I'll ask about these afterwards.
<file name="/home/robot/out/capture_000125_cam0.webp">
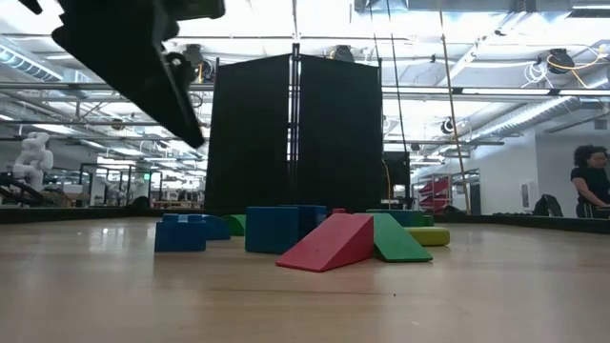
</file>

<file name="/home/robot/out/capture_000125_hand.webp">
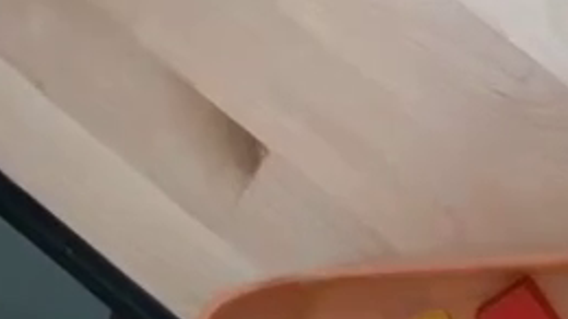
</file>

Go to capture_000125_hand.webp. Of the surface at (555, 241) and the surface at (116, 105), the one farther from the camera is the surface at (116, 105).
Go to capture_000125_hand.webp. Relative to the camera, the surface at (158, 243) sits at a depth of 337 mm.
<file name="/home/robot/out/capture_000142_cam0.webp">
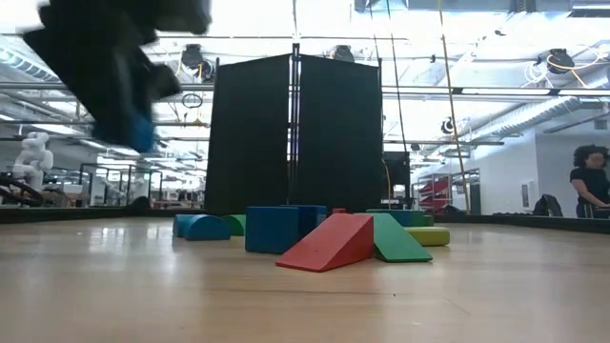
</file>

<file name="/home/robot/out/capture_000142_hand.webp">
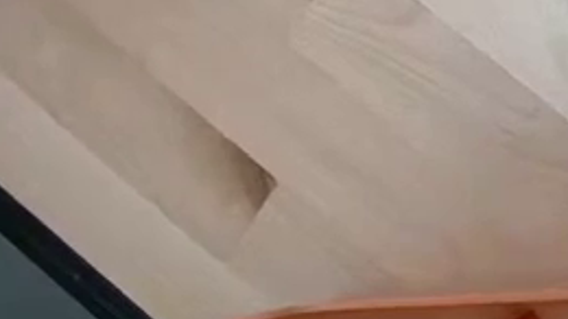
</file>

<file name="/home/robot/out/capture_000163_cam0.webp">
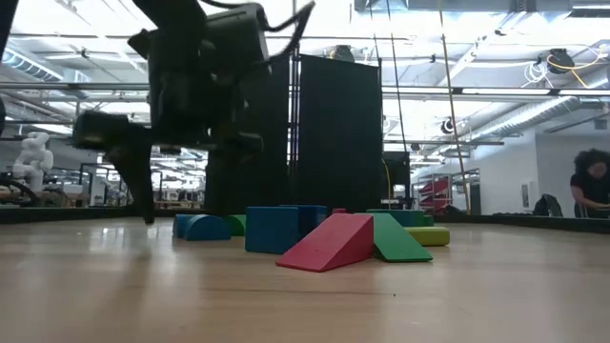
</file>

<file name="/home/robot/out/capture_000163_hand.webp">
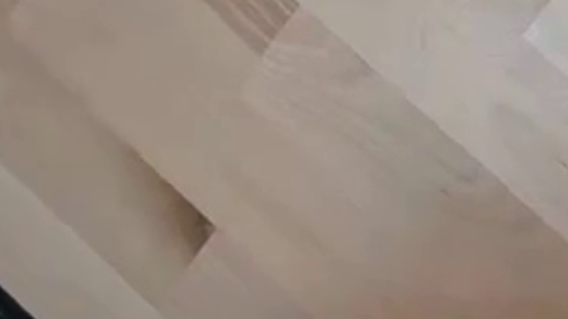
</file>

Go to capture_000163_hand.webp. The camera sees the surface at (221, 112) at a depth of 314 mm.
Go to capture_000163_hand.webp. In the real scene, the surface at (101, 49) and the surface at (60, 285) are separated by 107 mm, point to point.
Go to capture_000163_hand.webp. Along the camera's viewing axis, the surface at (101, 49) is 333 mm out.
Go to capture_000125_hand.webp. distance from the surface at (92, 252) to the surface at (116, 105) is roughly 70 mm
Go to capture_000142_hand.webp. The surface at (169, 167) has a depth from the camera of 332 mm.
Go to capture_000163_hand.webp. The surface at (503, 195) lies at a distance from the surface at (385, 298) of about 65 mm.
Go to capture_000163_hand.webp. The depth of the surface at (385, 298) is 288 mm.
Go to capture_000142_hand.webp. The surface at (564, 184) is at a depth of 260 mm.
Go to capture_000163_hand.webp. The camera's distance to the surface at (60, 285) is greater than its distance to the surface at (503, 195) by 72 mm.
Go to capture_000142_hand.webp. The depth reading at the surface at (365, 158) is 293 mm.
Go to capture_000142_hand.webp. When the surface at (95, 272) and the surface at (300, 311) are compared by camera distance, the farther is the surface at (95, 272).
